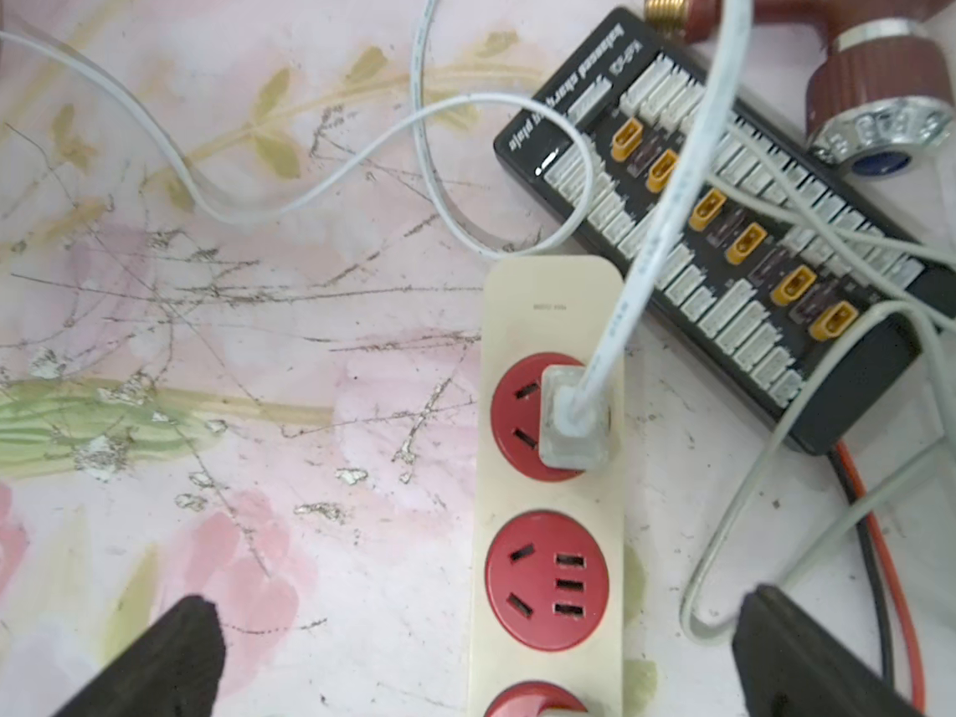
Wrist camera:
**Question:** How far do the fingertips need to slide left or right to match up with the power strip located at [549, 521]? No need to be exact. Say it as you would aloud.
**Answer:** Right: twenty-two millimetres.

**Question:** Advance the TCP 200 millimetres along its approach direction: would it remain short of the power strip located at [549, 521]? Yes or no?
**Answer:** No.

